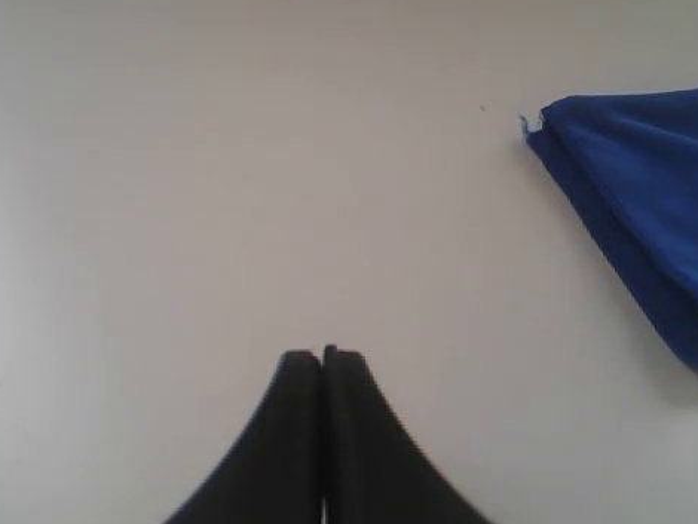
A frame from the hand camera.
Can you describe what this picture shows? Dark gripper fingers point over a mostly empty pale surface, with a piece of folded blue cloth partly in view at the right edge.
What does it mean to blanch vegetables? Boil them briefly, then cool them quickly.
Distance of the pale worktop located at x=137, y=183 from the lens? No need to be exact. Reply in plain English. Maybe 35 cm.
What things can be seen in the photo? A folded blue cloth, dark gripper fingers and a pale surface.
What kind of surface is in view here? It is a plain, smooth, pale surface, like a tabletop.
